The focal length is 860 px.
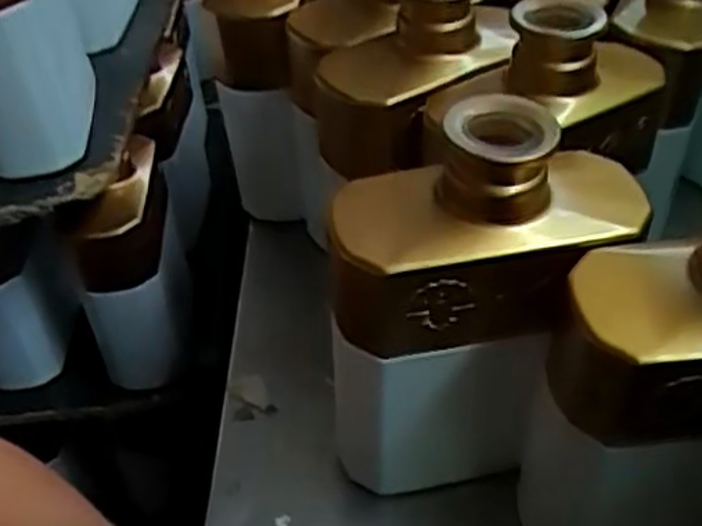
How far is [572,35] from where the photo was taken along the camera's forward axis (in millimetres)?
310

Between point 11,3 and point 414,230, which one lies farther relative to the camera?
point 11,3

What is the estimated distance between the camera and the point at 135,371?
1.945 ft

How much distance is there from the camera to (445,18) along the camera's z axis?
0.34m

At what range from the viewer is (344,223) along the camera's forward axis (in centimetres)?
29.5

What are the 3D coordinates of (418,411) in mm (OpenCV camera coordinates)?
(27, 59, 341)

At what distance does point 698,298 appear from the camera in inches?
10.09

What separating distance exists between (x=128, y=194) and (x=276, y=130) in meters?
0.12

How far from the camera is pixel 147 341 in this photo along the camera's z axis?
22.83 inches

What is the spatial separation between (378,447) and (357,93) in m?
0.15

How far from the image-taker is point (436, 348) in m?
0.31

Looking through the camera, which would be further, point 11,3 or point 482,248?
point 11,3

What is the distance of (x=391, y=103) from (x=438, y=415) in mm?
127

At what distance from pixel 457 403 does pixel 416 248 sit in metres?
0.09

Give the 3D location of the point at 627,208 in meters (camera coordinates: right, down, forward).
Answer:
(0.095, -0.019, 0.292)

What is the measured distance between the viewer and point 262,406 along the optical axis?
412 millimetres

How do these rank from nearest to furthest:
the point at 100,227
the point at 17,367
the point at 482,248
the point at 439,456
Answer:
the point at 482,248 → the point at 439,456 → the point at 100,227 → the point at 17,367

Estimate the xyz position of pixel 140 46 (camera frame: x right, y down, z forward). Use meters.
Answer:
(-0.136, -0.140, 0.568)

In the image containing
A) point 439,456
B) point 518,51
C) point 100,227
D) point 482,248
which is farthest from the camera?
point 100,227

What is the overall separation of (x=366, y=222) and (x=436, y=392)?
80mm

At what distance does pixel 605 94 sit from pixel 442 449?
0.16 meters

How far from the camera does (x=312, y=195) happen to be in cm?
49.9

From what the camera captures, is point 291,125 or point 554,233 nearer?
point 554,233
